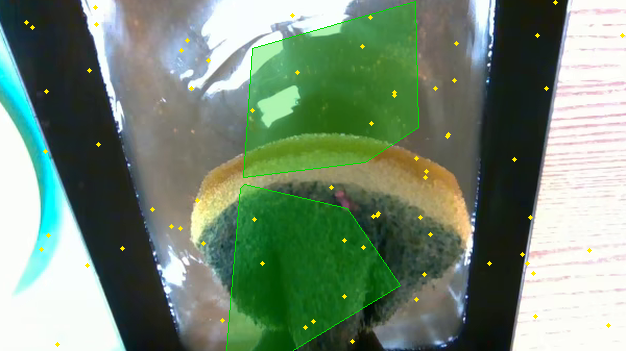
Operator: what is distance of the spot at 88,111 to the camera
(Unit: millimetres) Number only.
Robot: 147
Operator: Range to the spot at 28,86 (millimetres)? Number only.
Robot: 120
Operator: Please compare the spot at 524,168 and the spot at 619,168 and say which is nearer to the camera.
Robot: spot at 524,168
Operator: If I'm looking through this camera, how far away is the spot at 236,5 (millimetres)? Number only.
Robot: 145
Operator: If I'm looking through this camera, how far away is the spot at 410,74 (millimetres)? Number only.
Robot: 156
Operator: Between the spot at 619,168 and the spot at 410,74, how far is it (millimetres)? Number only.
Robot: 126
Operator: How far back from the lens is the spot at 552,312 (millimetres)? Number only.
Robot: 210
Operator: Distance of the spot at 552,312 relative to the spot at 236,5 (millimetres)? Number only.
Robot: 253
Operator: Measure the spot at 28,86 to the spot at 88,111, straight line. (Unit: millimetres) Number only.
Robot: 27
